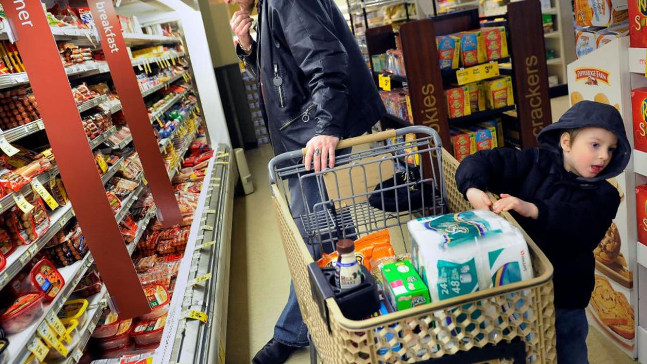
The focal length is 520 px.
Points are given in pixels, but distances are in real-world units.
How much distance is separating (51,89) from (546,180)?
1.82 metres

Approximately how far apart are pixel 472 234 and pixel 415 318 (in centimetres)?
23

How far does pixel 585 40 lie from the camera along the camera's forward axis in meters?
2.31

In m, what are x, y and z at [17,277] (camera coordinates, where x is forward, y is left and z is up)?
(2.20, 1.30, -0.41)

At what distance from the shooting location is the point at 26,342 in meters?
1.81

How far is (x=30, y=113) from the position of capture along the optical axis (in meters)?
2.49

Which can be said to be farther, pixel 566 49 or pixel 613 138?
pixel 566 49

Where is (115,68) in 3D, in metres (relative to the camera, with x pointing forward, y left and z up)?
(2.93, 1.18, 0.64)

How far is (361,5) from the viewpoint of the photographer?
17.2 ft

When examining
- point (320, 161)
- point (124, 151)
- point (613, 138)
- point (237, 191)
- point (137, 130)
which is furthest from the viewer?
point (237, 191)

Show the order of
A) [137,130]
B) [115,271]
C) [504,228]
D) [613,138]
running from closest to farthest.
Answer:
[504,228] → [613,138] → [115,271] → [137,130]

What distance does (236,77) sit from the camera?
8.49 meters

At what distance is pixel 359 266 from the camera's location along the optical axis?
1.17m

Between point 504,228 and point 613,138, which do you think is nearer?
point 504,228

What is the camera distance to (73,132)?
6.69 feet

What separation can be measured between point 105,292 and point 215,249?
87 cm

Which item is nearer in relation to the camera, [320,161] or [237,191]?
[320,161]

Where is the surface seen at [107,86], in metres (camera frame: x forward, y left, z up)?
(3.93, 1.64, 0.73)

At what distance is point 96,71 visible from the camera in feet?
11.6

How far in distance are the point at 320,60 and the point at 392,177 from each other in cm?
55

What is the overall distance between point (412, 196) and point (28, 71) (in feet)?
4.96

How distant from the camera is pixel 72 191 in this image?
2086mm

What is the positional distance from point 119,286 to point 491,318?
1.72 meters
